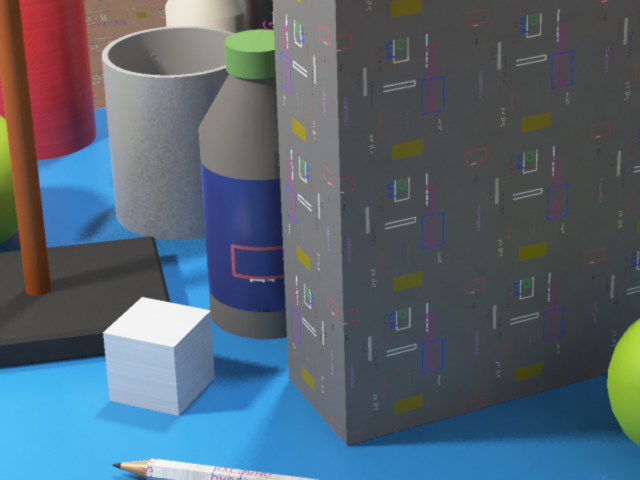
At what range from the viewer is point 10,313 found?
2.740 ft

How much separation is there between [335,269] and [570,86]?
0.123 meters

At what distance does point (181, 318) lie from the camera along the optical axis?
0.784 meters

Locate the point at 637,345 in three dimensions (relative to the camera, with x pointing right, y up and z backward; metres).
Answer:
(0.129, -0.043, -0.708)

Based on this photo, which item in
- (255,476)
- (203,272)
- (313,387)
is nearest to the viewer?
(255,476)

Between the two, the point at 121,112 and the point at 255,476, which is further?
the point at 121,112

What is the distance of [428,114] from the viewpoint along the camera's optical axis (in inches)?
27.54

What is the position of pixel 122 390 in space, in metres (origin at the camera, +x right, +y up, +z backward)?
(-0.089, -0.068, -0.784)

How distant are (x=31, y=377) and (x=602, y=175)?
278 mm

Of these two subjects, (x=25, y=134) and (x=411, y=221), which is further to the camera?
(x=25, y=134)

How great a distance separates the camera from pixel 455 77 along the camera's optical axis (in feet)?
2.289

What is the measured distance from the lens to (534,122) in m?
0.723

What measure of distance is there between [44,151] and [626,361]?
17.54 inches

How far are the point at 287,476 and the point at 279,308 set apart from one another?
13.0cm

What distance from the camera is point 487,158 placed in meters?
0.720

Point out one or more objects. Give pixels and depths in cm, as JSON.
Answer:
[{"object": "bottle", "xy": [244, 193], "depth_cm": 80.3}, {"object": "block", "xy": [159, 355], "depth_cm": 76.6}]

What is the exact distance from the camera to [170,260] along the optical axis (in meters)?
0.914

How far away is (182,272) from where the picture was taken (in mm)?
901
